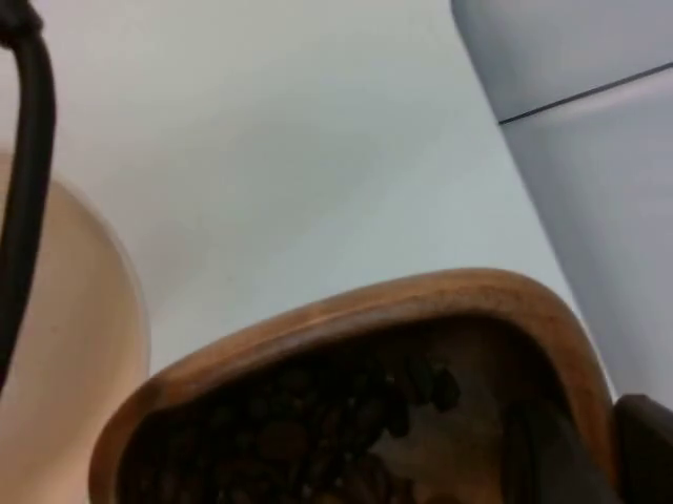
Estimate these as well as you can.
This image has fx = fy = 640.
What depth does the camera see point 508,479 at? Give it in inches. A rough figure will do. 5 in
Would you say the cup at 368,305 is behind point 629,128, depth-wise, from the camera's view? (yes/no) No
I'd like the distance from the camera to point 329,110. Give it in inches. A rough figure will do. 16 in
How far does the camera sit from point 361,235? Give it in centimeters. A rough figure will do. 41 cm
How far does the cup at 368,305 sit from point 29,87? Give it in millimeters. 71 mm
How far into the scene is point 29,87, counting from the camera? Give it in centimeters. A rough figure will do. 10 cm
